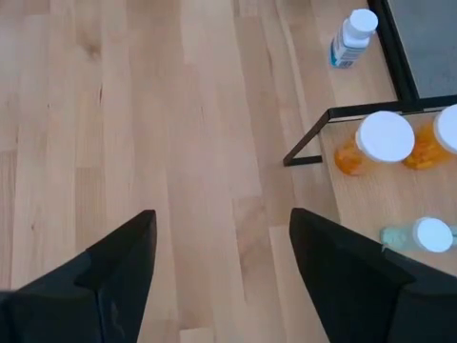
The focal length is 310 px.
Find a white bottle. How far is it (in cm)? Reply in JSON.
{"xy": [351, 39], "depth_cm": 45.6}
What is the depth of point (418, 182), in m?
0.314
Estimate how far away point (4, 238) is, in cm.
46.1
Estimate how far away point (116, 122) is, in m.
0.502
